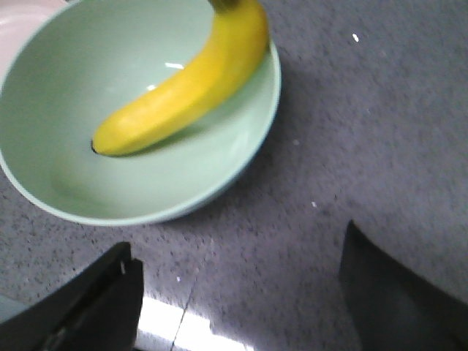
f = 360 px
Operator: Along the viewing direction, how far away is the banana at column 229, row 58? A rough figure will do.
Robot: ~24 cm
Operator: By how much should the gripper move forward to bring its tips level with the bowl at column 103, row 51? A rough figure will do.
Robot: ~23 cm
Operator: Is the bowl at column 103, row 51 on the left or right of the gripper as seen in the photo?
Robot: Left
Operator: Tell me the horizontal and vertical moves to align the end effector with the banana at column 229, row 58. A rough figure will do.
Robot: Left: 1 cm and up: 5 cm
